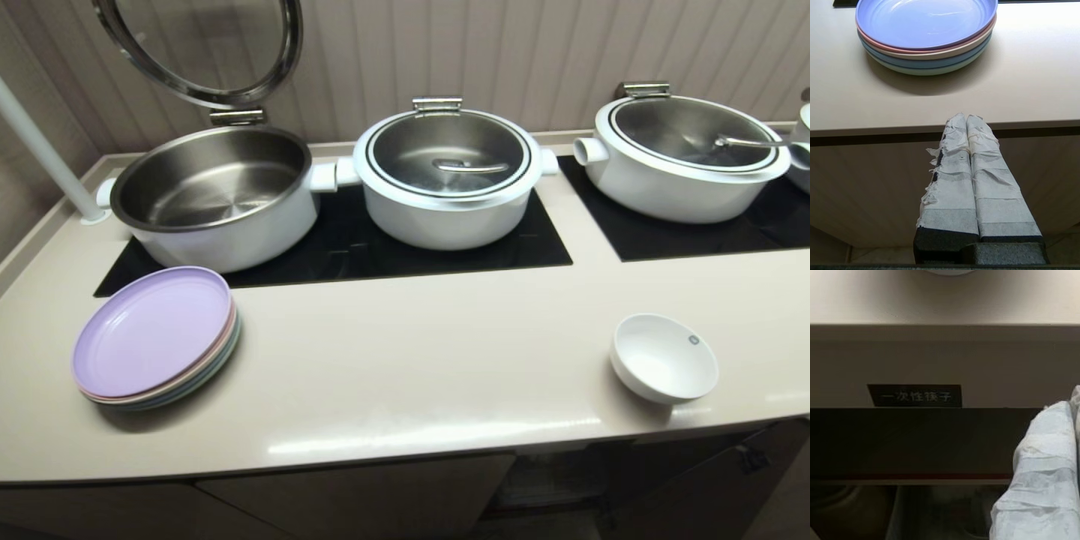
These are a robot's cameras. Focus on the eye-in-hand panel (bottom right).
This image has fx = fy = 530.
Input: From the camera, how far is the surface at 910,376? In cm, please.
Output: I'd say 39.3 centimetres.
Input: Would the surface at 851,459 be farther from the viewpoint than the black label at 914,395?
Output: Yes
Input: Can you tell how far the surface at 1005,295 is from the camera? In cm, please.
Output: About 34.1 centimetres.
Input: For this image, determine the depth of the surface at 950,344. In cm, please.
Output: 35.5 centimetres, roughly.
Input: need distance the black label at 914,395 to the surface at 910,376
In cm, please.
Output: My estimate is 2.9 centimetres.
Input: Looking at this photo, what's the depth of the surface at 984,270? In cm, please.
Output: Approximately 35.5 centimetres.
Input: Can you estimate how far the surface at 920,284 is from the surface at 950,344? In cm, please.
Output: I get 4.3 centimetres.
